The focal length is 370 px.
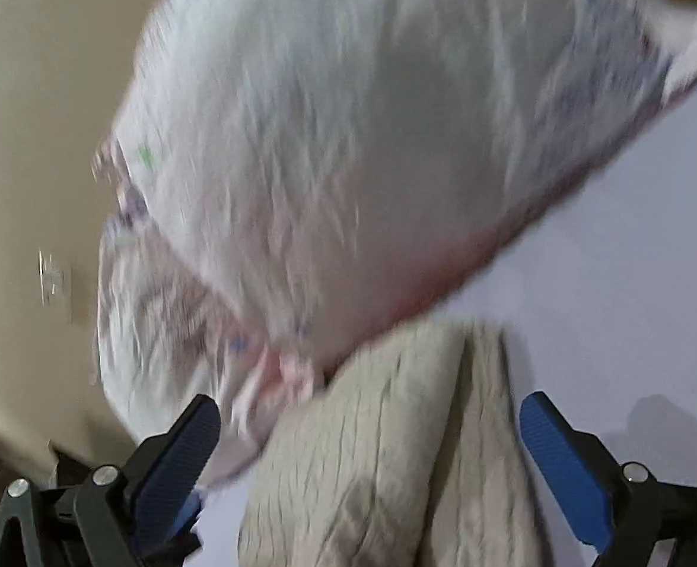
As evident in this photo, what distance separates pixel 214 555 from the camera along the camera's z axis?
1.390 feet

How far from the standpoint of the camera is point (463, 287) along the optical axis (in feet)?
0.836

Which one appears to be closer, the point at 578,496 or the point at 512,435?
the point at 578,496

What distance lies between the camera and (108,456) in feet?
3.941

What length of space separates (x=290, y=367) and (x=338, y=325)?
3.74 inches

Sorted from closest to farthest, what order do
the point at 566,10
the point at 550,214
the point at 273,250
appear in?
the point at 566,10 → the point at 550,214 → the point at 273,250

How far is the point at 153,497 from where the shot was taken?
66mm

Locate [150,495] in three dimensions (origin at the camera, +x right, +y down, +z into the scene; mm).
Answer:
(-46, 47, 64)

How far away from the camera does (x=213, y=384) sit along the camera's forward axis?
0.413 m

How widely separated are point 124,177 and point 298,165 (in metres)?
0.345

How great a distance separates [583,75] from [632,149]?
0.180 feet

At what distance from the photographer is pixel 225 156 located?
221mm

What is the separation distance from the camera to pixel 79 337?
0.687m

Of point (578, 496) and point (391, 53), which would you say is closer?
point (578, 496)

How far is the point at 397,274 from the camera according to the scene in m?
0.258

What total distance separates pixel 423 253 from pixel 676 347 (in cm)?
17.0

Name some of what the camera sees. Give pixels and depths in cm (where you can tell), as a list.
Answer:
- pink patterned pillow [373,117]: 18.4 cm
- cream cable-knit sweater [403,509]

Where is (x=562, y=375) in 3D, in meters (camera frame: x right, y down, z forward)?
(0.101, 0.043, 0.149)
